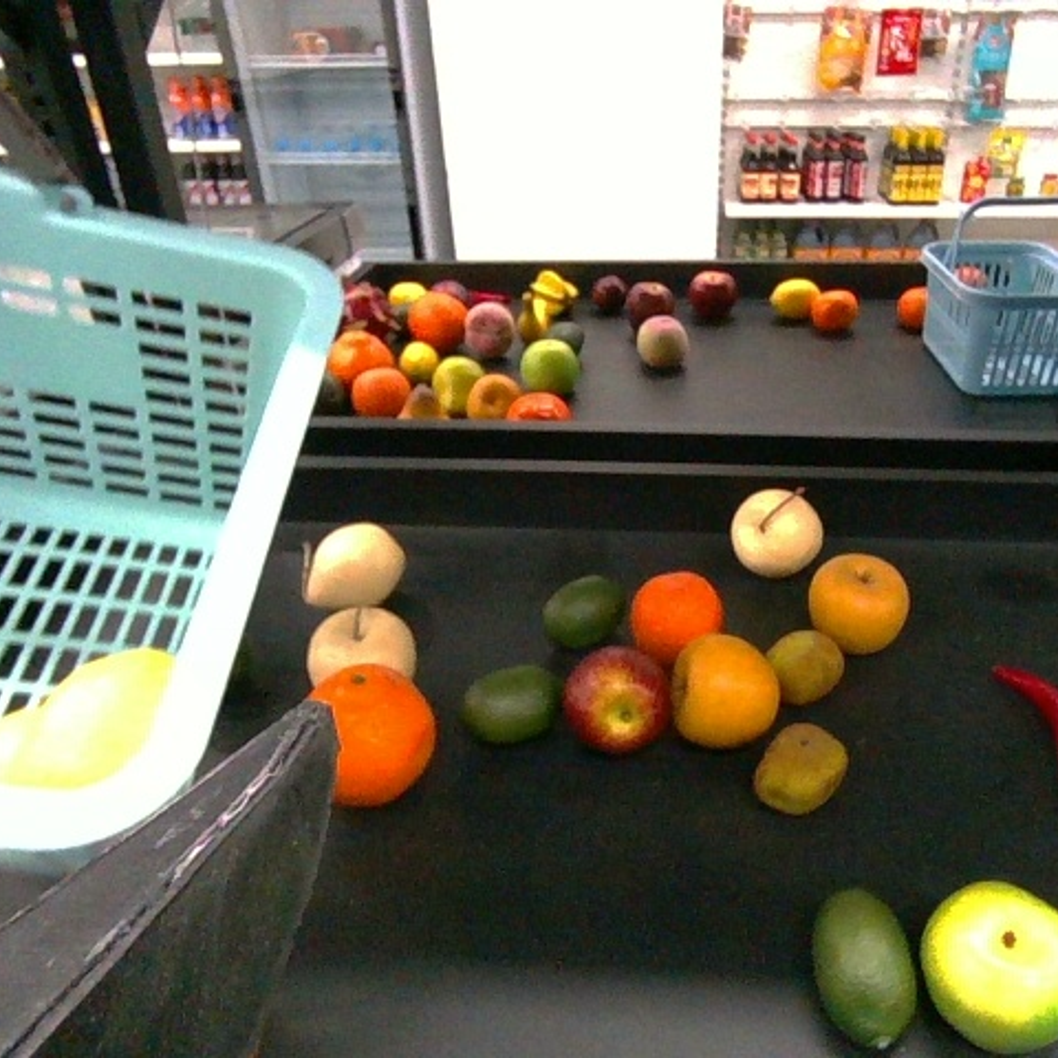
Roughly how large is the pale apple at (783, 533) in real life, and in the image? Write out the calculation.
Actual span ≈ 9.1 cm
Endpoints: (730, 533), (823, 533)
Span in pixels = 823 − 730 = 93 px
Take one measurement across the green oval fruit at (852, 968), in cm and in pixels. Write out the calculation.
Actual span ≈ 5.4 cm
Endpoints: (814, 968), (913, 968)
Span in pixels = 913 − 814 = 99 px
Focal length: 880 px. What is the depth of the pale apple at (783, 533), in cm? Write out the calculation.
Depth = focal length × actual span / span in pixels = 880 × 9.1 / 93 = 86.1 cm
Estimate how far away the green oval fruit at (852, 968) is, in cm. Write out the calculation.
Depth = focal length × actual span / span in pixels = 880 × 5.4 / 99 = 48.0 cm
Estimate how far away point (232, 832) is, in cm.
7.8
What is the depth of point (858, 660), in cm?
76.5
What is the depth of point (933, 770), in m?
0.66
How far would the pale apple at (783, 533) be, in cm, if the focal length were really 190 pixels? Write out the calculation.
Depth = focal length × actual span / span in pixels = 190 × 9.1 / 93 = 18.6 cm
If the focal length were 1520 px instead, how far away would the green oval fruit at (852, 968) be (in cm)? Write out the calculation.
Depth = focal length × actual span / span in pixels = 1520 × 5.4 / 99 = 82.9 cm
